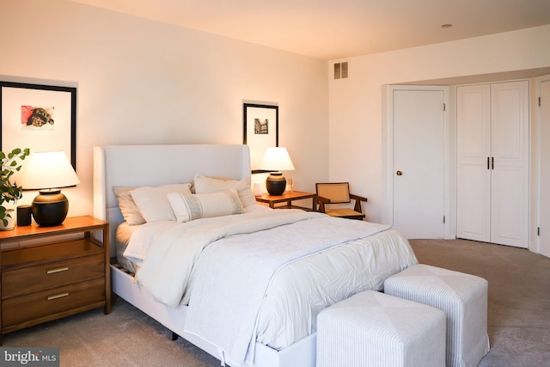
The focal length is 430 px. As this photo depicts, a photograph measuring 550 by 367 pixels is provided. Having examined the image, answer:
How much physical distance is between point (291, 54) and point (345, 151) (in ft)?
5.07

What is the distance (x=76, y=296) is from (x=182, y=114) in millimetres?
2024

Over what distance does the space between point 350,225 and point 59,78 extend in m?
2.62

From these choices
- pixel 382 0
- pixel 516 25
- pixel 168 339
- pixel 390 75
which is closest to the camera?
pixel 168 339

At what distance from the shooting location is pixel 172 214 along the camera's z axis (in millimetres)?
3547

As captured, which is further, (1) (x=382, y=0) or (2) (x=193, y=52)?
(2) (x=193, y=52)

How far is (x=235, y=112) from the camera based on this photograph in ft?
16.0

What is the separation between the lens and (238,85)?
4.88 m

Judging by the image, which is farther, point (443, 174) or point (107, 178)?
point (443, 174)

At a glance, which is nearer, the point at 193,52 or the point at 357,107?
the point at 193,52

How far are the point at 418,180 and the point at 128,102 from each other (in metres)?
3.80

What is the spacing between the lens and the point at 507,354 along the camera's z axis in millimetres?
2697

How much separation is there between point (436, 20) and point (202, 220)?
2.97 m

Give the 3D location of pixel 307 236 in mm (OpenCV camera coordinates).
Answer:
(217, 359, 2879)

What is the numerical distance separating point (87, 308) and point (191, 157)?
5.51 feet

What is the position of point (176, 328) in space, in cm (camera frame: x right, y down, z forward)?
(-64, 94, 276)

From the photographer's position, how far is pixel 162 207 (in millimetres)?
3529

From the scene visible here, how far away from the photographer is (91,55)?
12.1 feet

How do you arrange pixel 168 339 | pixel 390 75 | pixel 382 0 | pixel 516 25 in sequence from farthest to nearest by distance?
pixel 390 75 > pixel 516 25 > pixel 382 0 > pixel 168 339

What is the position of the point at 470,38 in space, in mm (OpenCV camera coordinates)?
(2231, -1658, 4883)

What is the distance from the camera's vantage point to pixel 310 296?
7.52 ft

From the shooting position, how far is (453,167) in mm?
5734

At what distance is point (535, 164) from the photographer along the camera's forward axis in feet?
16.5
